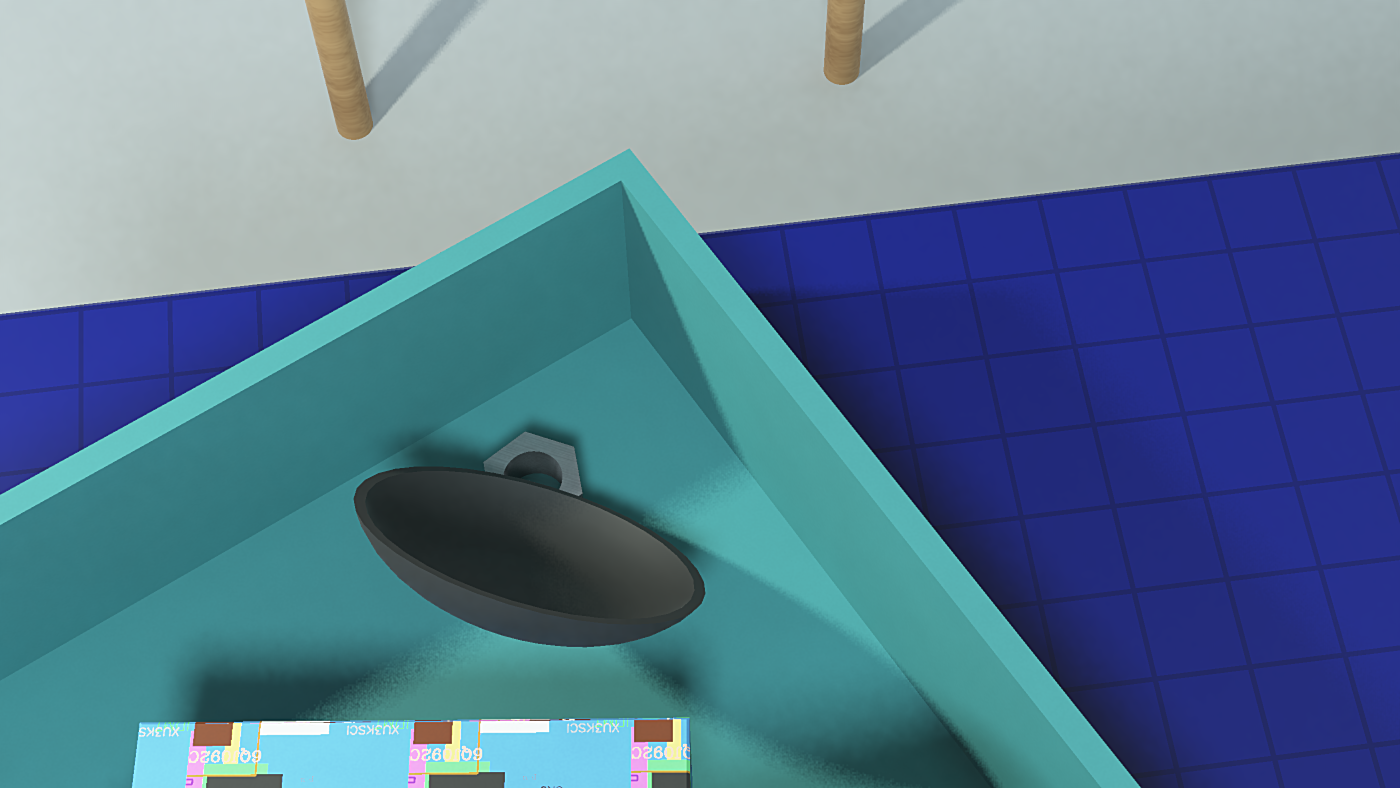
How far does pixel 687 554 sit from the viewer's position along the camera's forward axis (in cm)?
65.0

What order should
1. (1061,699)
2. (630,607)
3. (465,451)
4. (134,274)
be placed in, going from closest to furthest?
1. (1061,699)
2. (630,607)
3. (465,451)
4. (134,274)

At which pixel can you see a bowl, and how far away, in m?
(525,557), 0.627 m

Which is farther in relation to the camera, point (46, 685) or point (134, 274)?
point (134, 274)

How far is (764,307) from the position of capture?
0.693m

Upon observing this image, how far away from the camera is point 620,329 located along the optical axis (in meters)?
0.686

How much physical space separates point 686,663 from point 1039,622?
0.323 feet

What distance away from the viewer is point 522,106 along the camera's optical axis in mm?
1801

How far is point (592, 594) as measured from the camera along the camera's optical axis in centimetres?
61.7

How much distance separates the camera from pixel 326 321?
1.983 ft

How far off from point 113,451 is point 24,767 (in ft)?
0.322

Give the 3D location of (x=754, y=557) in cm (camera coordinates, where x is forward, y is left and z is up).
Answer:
(64.9, -1.5, -4.6)

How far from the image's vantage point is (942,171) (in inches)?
69.55

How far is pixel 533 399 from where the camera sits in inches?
26.57

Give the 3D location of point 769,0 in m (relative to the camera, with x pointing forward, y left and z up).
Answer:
(1.849, -0.055, 0.313)

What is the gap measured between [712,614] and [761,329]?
0.088 meters

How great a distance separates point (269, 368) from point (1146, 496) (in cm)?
24.8
